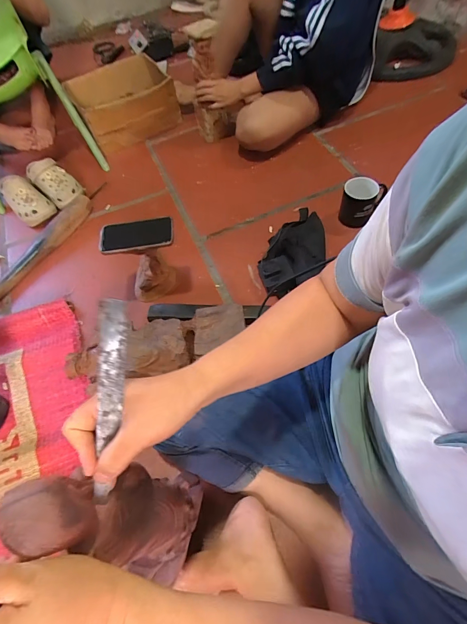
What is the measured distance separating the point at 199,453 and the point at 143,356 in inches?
8.62

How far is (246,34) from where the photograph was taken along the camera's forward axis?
101.1cm

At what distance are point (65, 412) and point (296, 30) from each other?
1029 millimetres

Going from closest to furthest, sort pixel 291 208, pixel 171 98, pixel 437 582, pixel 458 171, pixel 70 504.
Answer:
pixel 458 171 → pixel 70 504 → pixel 437 582 → pixel 291 208 → pixel 171 98

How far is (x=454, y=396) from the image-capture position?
0.687ft

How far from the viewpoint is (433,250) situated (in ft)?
0.680

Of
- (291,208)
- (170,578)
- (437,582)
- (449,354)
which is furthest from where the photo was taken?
(291,208)

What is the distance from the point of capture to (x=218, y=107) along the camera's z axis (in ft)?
3.190

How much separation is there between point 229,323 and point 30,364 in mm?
462

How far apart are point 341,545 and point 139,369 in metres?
0.433

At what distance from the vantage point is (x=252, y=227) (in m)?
0.875

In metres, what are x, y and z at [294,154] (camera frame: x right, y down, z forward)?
(0.187, -0.485, 1.008)

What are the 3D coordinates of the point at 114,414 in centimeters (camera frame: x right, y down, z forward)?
(-10.0, 8.6, 27.6)

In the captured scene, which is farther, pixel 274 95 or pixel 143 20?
pixel 143 20

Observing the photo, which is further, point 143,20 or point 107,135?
point 143,20

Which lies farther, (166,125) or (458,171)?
(166,125)

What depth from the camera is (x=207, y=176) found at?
984mm

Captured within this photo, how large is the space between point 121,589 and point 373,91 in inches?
54.41

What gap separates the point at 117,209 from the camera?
951mm

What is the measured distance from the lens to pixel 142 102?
96.0 cm

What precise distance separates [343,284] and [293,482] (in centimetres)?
35.5

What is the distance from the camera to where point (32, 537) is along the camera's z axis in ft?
0.728

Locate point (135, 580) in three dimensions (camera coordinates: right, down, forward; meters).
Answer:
(-0.072, 0.197, 0.240)
